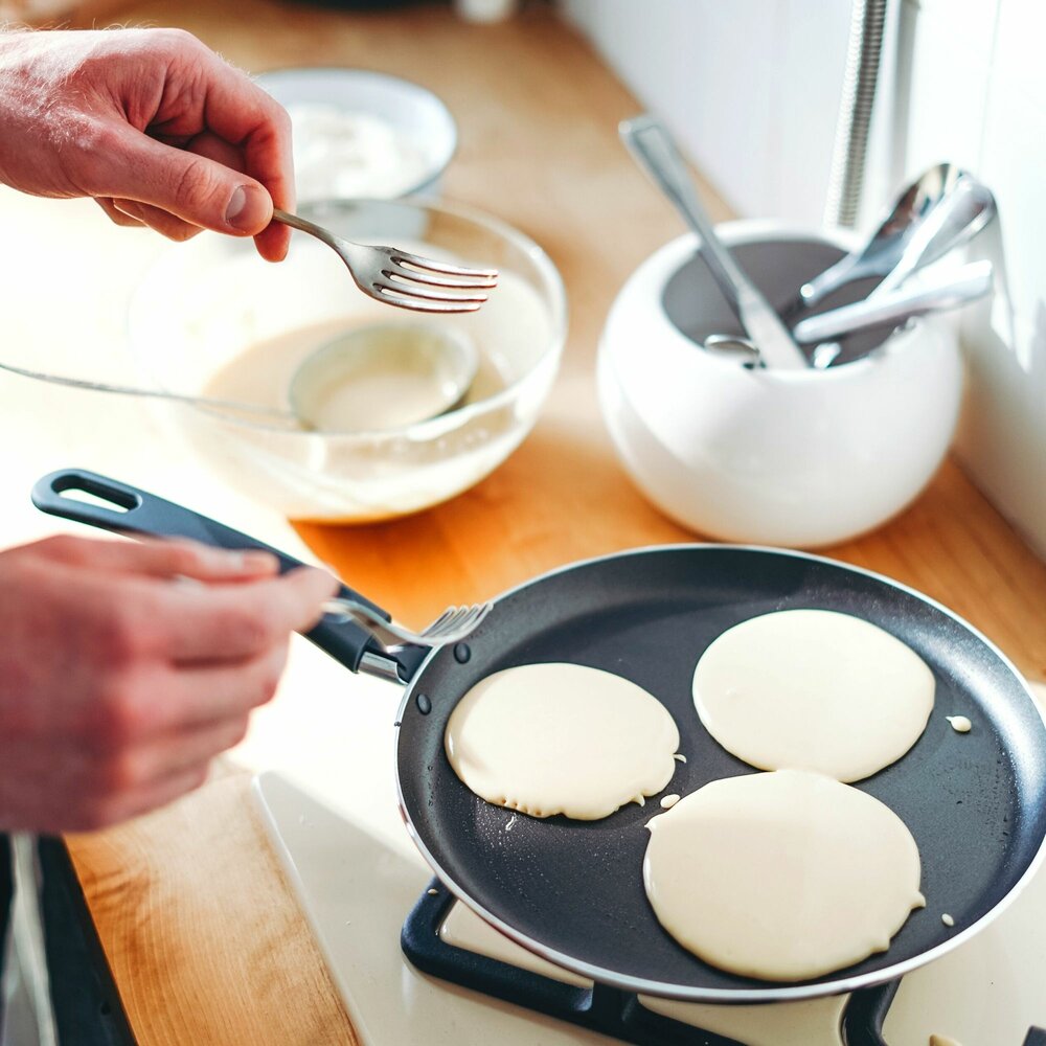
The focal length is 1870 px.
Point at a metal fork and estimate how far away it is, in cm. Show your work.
Position in the image: (404, 274)
Endpoints: (272, 215), (483, 301)
Span in pixels = √((483 - 272)² + (301 - 215)²) = 228 px
True span ≈ 9.7 cm
Depth = focal length × true span / span in pixels = 1870 × 9.7 / 228 = 79.6 cm
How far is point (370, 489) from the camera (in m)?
0.911
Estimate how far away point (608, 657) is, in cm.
83.9
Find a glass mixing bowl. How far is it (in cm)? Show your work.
Position in the image: (314, 303)
Endpoints: (135, 360), (559, 354)
Span in pixels = √((559 - 135)² + (360 - 354)²) = 424 px
True span ≈ 22.6 cm
Depth = focal length × true span / span in pixels = 1870 × 22.6 / 424 = 99.7 cm
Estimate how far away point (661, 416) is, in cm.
89.5
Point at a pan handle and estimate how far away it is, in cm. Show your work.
Position in the image: (192, 525)
Endpoints: (48, 475), (390, 654)
Span in pixels = √((390 - 48)² + (654 - 475)²) = 386 px
True span ≈ 16.0 cm
Depth = focal length × true span / span in pixels = 1870 × 16.0 / 386 = 77.5 cm
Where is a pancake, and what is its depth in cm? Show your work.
Position in the image: (781, 874)
Endpoints: (643, 868), (917, 879)
Span in pixels = √((917 - 643)² + (879 - 868)²) = 274 px
True span ≈ 10.8 cm
Depth = focal length × true span / span in pixels = 1870 × 10.8 / 274 = 73.7 cm
